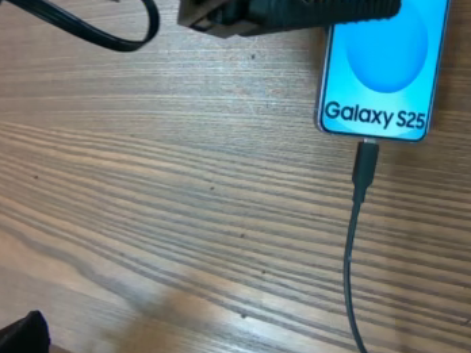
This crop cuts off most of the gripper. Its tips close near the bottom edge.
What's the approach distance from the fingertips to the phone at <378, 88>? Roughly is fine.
About 17 centimetres

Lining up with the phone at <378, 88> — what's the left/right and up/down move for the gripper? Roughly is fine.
6 centimetres right / 2 centimetres up

